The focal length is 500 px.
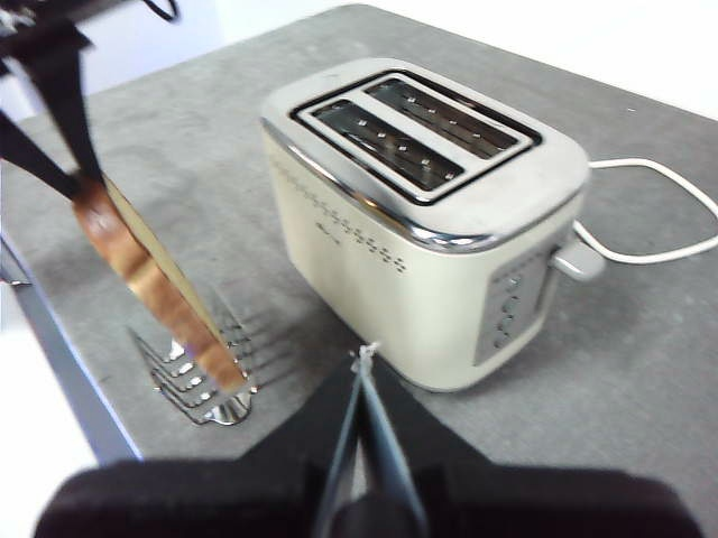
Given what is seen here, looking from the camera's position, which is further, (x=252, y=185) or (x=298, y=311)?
(x=252, y=185)

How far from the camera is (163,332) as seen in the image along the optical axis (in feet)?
1.566

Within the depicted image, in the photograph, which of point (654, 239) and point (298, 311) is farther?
point (654, 239)

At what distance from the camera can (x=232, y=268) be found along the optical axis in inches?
20.92

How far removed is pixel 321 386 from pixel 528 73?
80.4 cm

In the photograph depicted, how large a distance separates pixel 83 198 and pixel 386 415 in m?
0.235

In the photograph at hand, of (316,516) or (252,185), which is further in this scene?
(252,185)

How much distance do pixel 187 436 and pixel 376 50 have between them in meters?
0.719

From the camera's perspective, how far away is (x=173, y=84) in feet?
2.717

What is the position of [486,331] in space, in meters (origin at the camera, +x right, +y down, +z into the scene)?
(0.083, 0.045, 0.353)

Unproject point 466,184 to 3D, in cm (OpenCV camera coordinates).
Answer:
(6.2, -5.3, 32.2)

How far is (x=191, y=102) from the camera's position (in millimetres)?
782

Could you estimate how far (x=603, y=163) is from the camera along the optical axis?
619 mm

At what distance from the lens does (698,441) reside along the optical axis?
38.1 cm

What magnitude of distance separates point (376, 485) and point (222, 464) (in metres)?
0.053

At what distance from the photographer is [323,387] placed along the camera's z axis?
0.107 metres

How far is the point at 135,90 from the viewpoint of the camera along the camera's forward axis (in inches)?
32.21

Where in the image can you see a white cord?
(660, 259)
